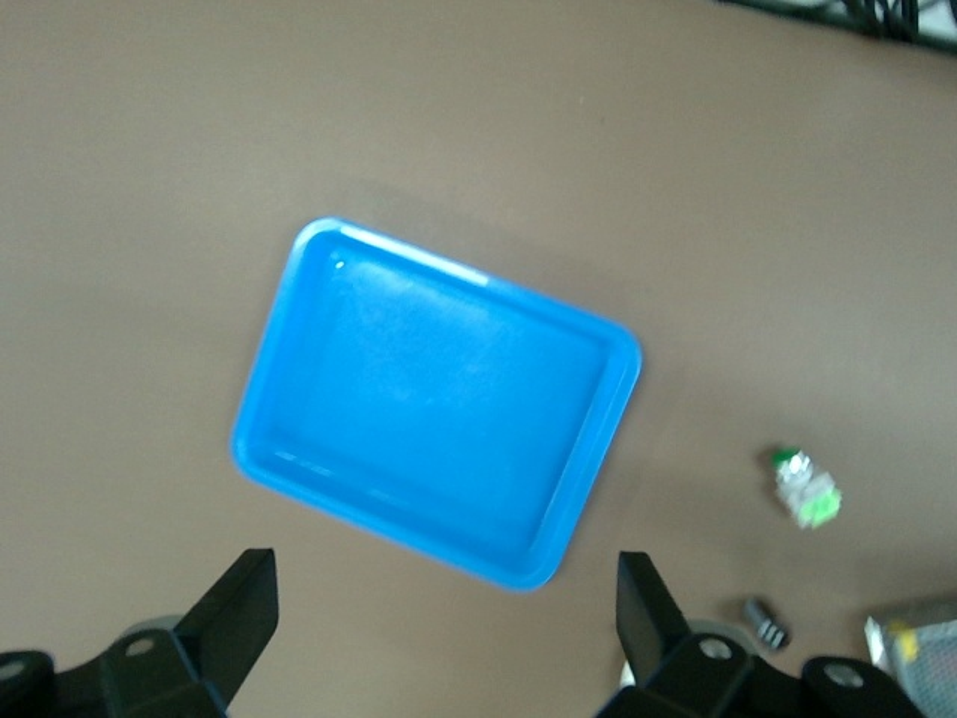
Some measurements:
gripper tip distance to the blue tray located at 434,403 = 16 inches
